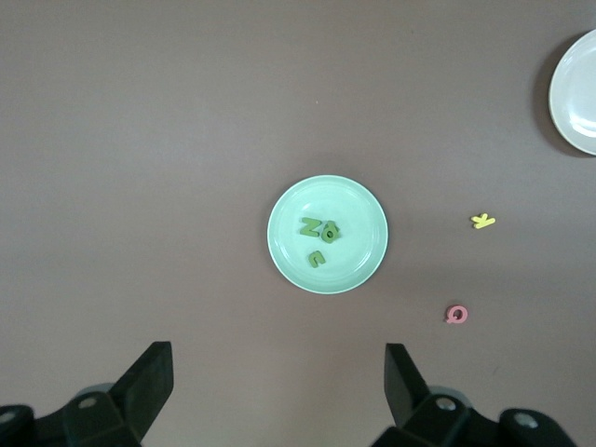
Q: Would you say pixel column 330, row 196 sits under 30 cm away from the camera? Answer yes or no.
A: No
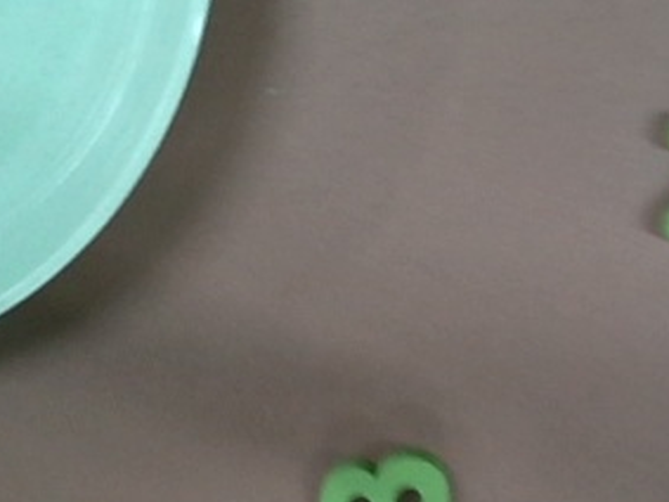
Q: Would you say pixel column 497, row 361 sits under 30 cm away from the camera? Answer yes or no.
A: Yes
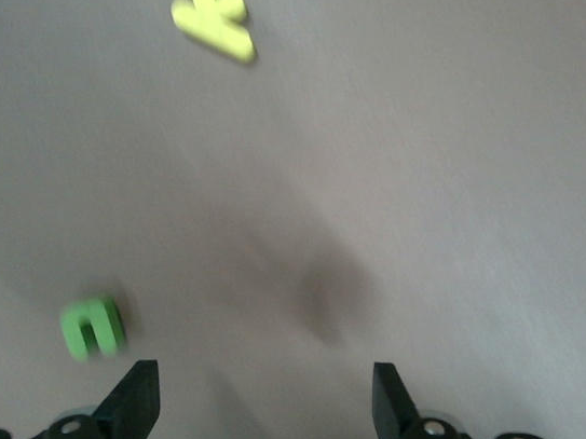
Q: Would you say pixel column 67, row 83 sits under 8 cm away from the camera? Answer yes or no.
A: No
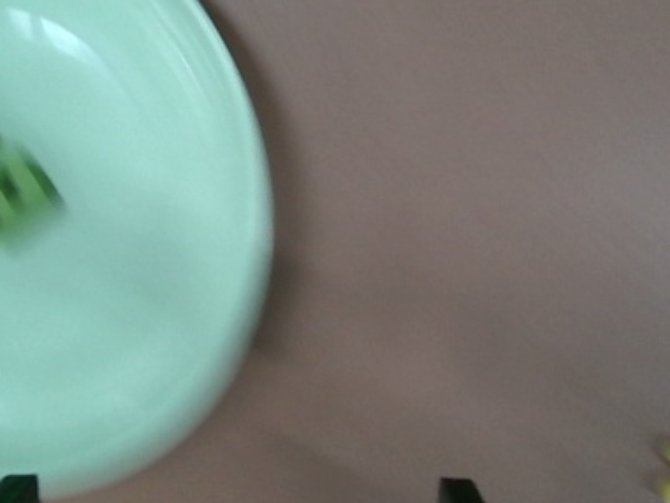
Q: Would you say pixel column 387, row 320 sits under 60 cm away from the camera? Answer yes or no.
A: Yes
